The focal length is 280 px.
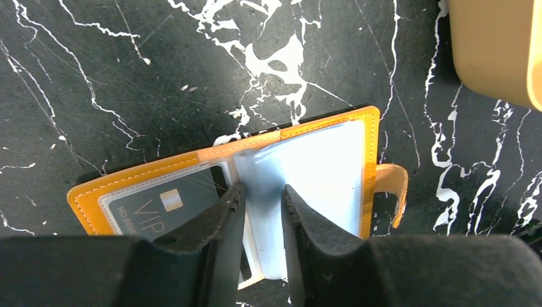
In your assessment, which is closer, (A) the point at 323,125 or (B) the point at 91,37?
(B) the point at 91,37

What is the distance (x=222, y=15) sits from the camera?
0.111m

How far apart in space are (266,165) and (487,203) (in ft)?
0.725

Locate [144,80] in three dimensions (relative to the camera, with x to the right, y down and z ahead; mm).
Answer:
(-50, -31, 113)

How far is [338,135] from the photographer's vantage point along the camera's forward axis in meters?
0.151

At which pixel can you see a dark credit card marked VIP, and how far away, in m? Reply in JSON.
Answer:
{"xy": [163, 205], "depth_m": 0.134}

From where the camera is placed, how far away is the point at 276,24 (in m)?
0.119

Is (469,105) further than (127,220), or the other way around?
(469,105)

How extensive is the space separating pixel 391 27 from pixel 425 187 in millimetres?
122

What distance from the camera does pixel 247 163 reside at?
140 millimetres

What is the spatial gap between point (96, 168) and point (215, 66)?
7.0 cm

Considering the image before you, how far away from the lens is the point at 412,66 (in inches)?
5.92

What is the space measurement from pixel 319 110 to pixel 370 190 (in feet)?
0.233

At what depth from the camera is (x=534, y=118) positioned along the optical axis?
0.205m

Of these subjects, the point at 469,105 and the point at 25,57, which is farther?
the point at 469,105

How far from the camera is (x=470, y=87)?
0.153 metres

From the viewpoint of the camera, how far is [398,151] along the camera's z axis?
176mm

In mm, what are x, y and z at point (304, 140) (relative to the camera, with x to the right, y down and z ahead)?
(20, -8, 145)
